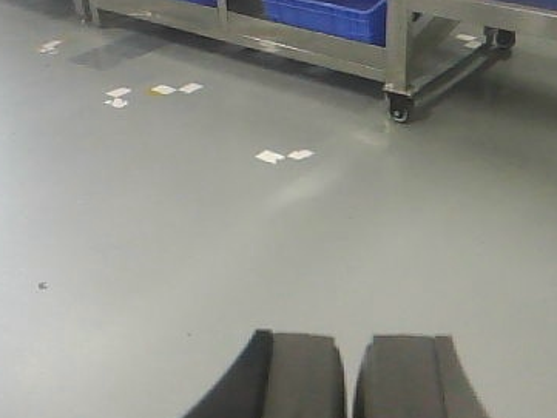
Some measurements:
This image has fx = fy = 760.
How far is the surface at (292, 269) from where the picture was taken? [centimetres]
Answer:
161.7 cm
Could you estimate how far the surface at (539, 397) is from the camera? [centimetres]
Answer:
127.8 cm
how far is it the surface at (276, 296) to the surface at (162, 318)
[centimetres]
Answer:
22.7 cm
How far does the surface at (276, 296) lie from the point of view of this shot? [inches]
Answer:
60.8 in
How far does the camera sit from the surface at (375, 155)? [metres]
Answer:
2.010 m
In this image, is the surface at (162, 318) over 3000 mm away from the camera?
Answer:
No
